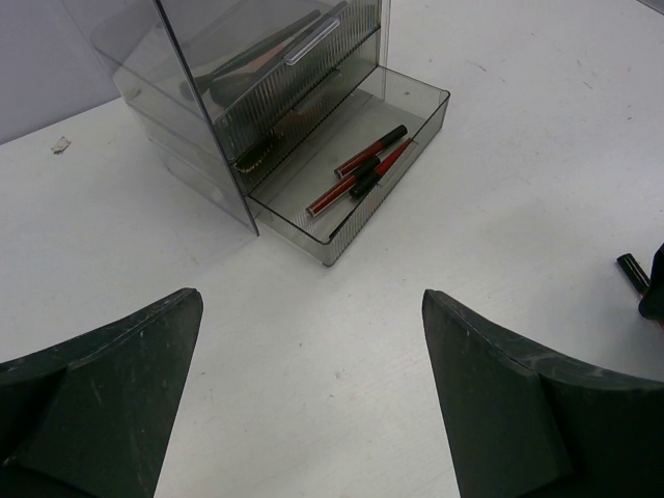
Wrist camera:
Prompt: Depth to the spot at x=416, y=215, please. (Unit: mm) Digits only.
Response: 445

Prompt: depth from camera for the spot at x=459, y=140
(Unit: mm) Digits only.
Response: 492

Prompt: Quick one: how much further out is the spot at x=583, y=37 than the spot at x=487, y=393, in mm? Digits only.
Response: 472

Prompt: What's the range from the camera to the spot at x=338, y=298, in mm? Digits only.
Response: 407

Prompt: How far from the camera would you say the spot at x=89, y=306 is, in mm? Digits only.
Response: 426

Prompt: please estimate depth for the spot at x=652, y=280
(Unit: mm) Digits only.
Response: 350

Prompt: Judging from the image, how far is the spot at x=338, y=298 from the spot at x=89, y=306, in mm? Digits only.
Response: 262

